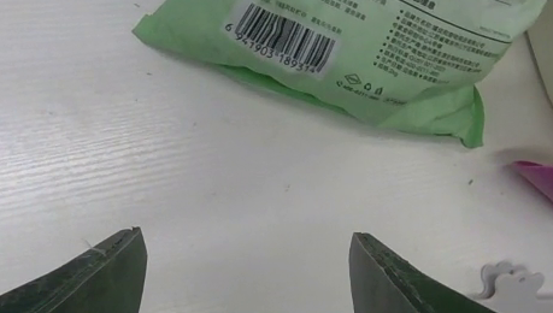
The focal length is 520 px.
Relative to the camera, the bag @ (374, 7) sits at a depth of thirty-one centimetres.
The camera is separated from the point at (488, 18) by thirty-two centimetres.
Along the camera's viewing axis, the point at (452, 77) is thirty-four centimetres out.
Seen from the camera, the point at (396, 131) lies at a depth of forty-one centimetres.
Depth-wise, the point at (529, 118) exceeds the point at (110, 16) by ten centimetres.
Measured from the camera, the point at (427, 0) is thirty-one centimetres away.
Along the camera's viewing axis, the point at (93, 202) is thirty-three centimetres out.
